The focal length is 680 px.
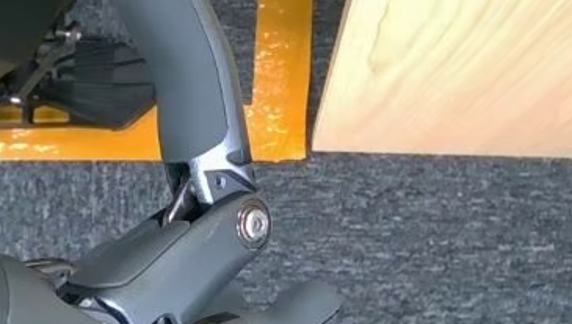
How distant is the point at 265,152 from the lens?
2.464 ft

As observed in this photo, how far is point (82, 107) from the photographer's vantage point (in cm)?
71.8

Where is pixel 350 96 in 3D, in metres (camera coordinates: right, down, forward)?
(0.051, -0.055, 0.562)

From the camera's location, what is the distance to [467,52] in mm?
461

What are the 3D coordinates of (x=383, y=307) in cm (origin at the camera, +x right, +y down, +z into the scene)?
(9.7, 14.9, 72.1)

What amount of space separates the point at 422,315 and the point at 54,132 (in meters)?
0.446

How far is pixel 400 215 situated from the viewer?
0.739 meters

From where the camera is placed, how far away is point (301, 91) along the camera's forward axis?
0.766 m

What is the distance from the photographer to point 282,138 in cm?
75.5

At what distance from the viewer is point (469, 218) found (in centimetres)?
73.9

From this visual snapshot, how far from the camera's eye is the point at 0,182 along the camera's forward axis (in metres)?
0.738

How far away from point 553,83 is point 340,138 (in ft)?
0.738

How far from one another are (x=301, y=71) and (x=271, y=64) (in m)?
0.035

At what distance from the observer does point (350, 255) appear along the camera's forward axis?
0.730 meters

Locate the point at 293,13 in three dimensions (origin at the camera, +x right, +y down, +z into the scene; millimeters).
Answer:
(7, -174, 784)
